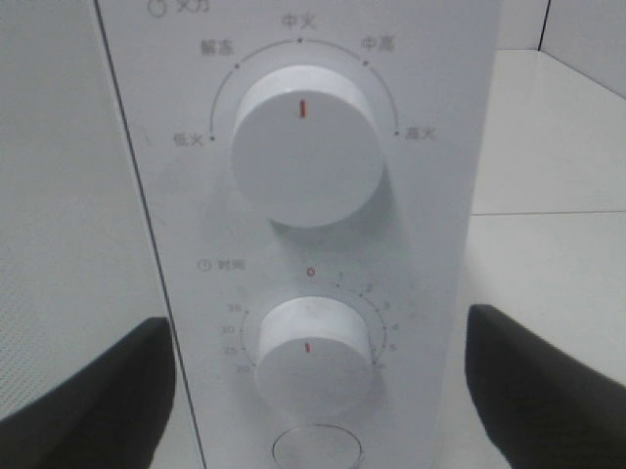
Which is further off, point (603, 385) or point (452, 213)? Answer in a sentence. When point (603, 385) and point (452, 213) are compared by camera distance, the farther is point (452, 213).
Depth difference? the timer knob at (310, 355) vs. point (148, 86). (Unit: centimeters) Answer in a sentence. The distance from the camera to the timer knob at (310, 355) minus the distance to point (148, 86) comes out to 2.6 centimetres.
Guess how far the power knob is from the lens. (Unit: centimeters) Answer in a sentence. Measured from the camera, the power knob is 11.2 centimetres away.
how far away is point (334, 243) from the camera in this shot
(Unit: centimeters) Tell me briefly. The distance from the camera to point (334, 243) is 14.5 centimetres.
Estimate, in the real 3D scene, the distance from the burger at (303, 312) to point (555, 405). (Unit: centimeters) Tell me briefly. I can't spot any burger.
